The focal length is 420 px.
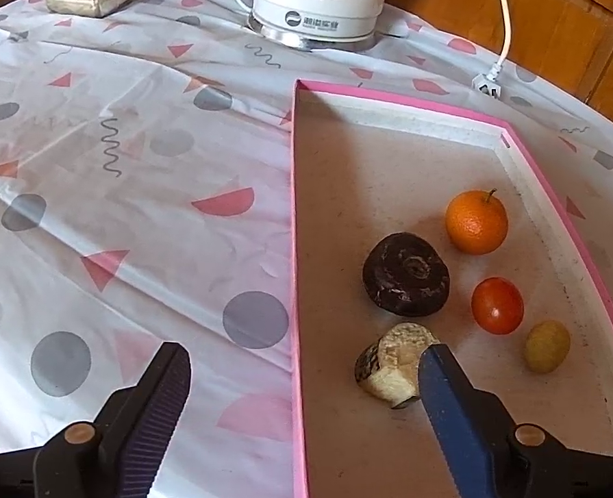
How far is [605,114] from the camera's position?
44.7 cm

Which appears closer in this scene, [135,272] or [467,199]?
[135,272]

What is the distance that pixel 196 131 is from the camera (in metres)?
0.28

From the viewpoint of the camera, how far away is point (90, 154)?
250 mm

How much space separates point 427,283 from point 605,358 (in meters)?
0.13

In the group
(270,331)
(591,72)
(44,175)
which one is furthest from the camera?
(591,72)

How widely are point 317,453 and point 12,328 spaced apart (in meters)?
0.15

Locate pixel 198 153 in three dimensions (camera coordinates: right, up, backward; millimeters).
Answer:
(-72, 64, -269)

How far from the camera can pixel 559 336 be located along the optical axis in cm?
18.8

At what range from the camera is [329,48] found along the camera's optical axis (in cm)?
42.0

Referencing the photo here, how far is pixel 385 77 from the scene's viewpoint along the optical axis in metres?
0.37

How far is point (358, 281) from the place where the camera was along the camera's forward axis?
218mm

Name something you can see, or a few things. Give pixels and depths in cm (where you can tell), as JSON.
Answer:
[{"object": "plug", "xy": [488, 87], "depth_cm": 40.0}, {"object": "pink tray", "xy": [303, 309]}]

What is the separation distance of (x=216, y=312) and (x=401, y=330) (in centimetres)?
8.4

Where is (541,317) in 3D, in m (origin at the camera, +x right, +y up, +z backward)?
(0.141, -0.042, -0.224)

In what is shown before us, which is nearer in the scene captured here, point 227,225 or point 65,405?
point 65,405

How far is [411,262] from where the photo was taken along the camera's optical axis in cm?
20.2
